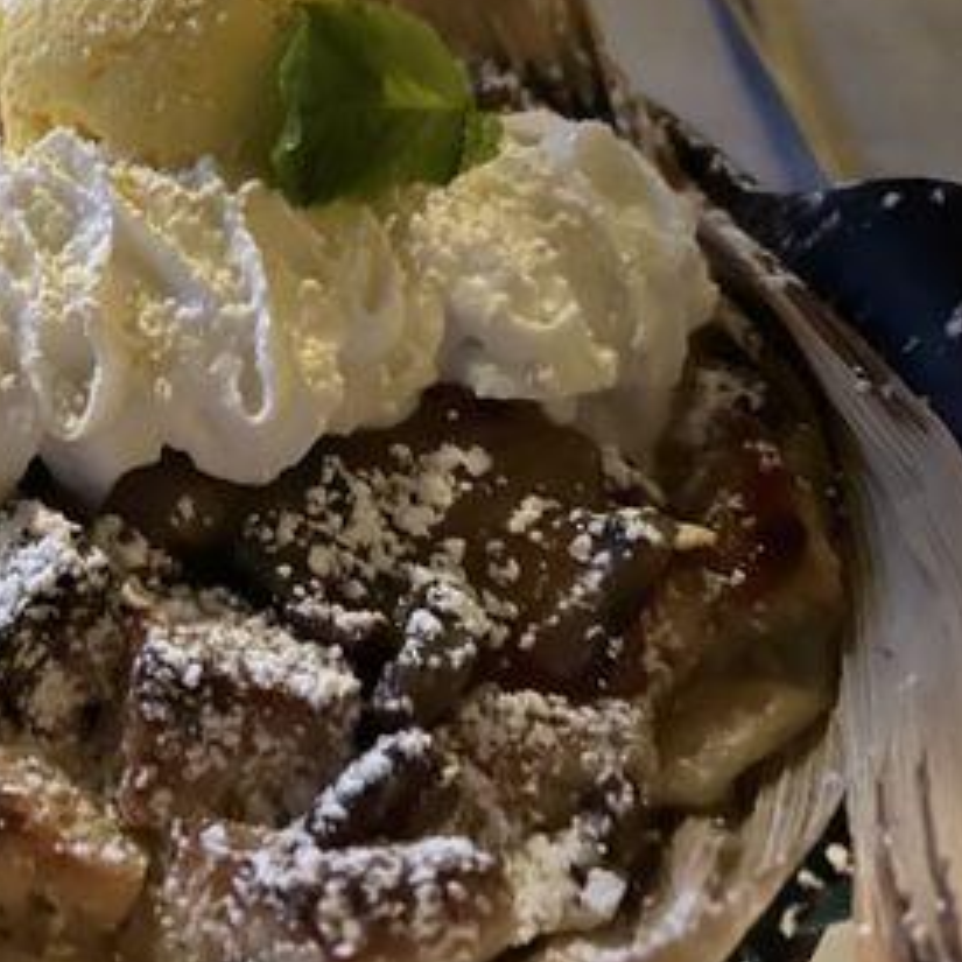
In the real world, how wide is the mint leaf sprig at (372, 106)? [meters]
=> 0.029
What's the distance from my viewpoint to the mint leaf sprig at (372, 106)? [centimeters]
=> 41.5
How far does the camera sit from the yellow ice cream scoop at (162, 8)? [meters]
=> 0.424
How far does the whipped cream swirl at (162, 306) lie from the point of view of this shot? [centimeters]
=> 41.8
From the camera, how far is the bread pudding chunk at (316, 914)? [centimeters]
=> 37.5
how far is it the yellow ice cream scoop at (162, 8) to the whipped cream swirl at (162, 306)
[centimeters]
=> 4.0
